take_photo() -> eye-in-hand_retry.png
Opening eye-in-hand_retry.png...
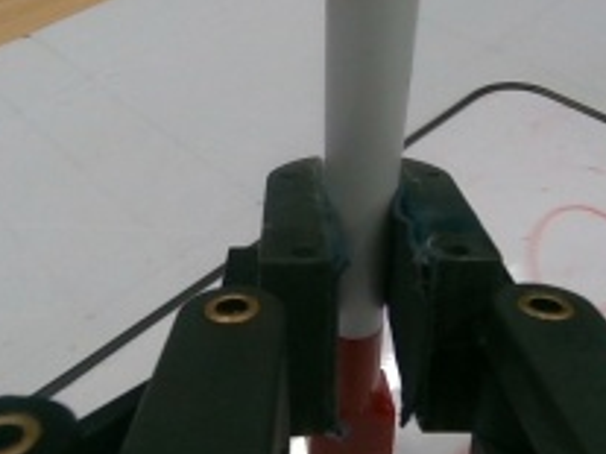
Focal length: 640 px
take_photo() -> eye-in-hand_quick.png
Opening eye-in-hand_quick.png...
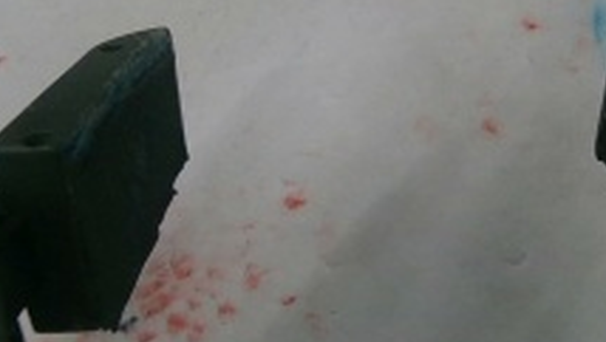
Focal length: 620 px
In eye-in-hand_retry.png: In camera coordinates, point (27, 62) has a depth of 10.3 inches.
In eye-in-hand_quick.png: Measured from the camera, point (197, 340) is 5.1 inches away.
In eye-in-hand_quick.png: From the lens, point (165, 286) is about 5.4 inches away.
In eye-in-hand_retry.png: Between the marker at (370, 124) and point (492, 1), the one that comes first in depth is the marker at (370, 124).
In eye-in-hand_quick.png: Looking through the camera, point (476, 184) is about 5.0 inches away.
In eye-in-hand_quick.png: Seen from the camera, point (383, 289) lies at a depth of 4.8 inches.
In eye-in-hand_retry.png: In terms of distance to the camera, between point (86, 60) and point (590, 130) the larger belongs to point (86, 60).
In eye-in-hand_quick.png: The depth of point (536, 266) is 4.6 inches.
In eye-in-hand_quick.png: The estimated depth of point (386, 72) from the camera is 5.7 inches.
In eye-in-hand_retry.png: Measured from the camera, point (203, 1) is 11.5 inches away.
